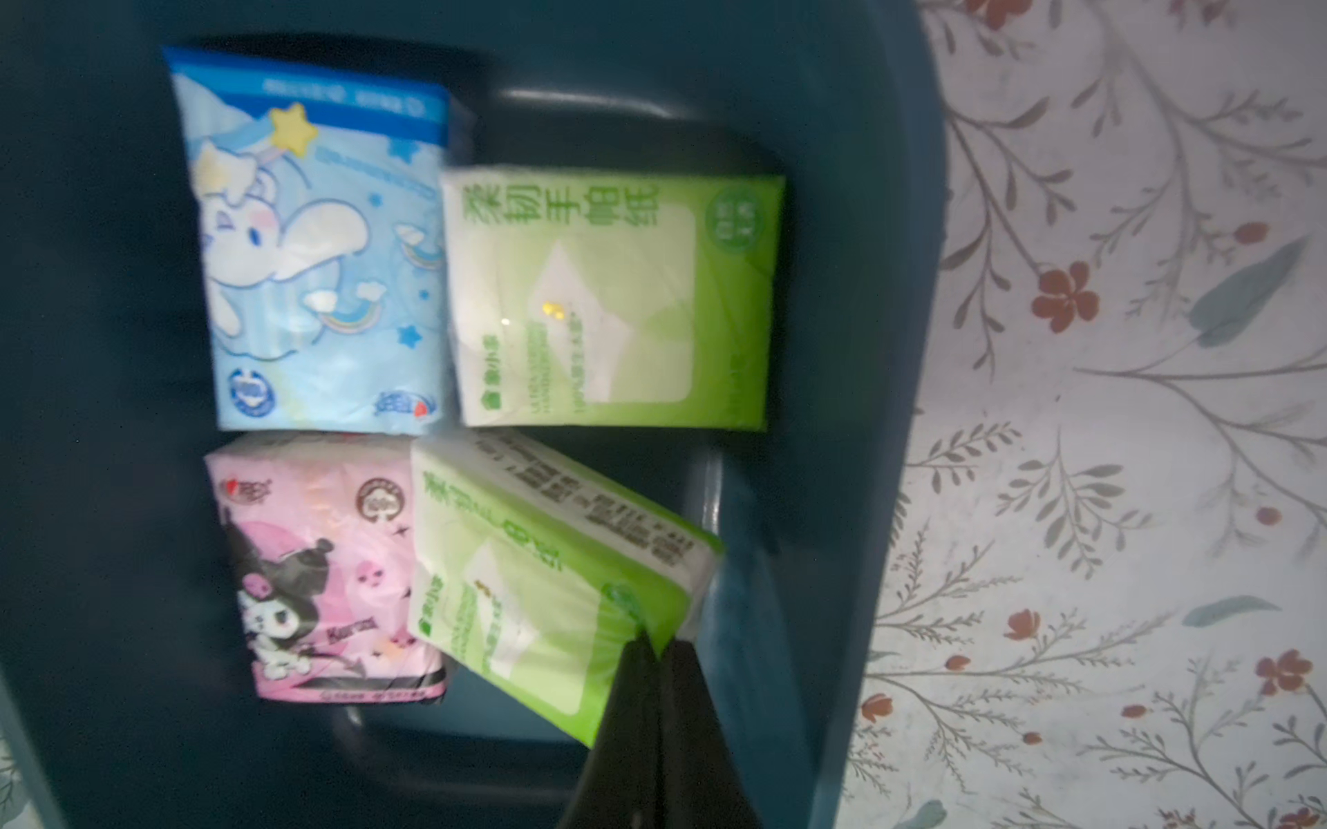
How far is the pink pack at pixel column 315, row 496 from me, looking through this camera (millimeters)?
114 millimeters
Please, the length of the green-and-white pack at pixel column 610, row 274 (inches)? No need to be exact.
3 inches
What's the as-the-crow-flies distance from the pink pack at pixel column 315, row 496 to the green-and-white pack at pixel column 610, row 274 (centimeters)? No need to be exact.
9 centimeters
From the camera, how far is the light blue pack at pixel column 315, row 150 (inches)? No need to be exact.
4 inches
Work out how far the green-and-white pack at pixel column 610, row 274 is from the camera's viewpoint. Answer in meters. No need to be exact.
0.09 meters
